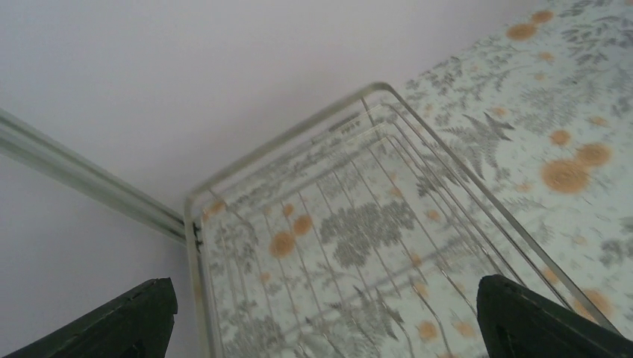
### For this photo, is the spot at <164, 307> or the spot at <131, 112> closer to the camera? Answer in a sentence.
Of the spot at <164, 307> and the spot at <131, 112>, the one in front from the camera's view is the spot at <164, 307>.

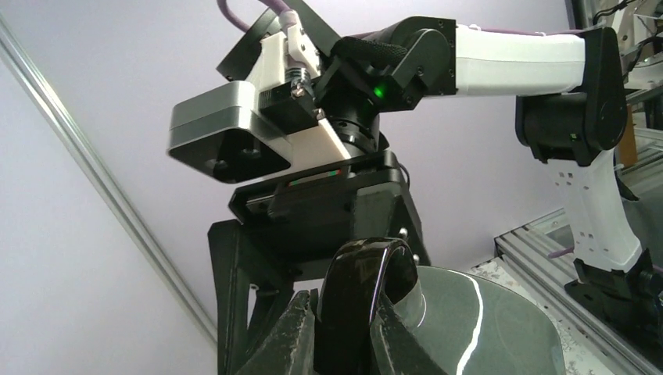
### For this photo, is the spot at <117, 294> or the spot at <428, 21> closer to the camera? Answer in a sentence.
Of the spot at <117, 294> and the spot at <428, 21>, the one in front from the camera's view is the spot at <428, 21>.

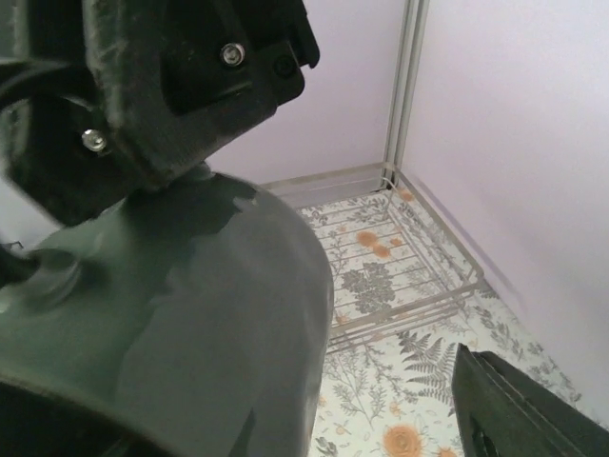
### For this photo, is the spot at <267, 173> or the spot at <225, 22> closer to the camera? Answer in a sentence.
Of the spot at <267, 173> and the spot at <225, 22>, the one in front from the camera's view is the spot at <225, 22>.

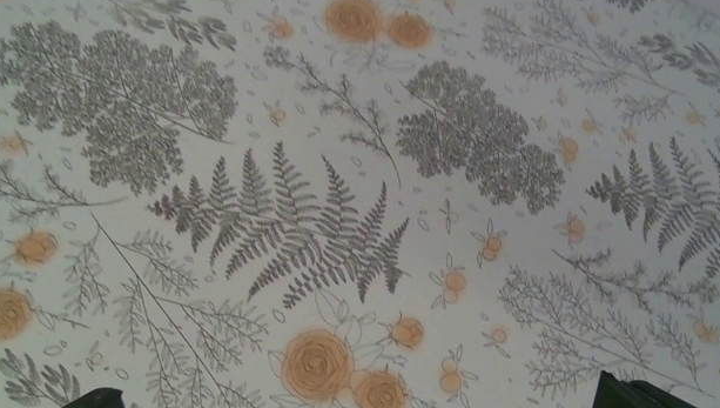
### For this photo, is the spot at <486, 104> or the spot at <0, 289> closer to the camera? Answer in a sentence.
Of the spot at <486, 104> and the spot at <0, 289>, the one in front from the camera's view is the spot at <0, 289>.

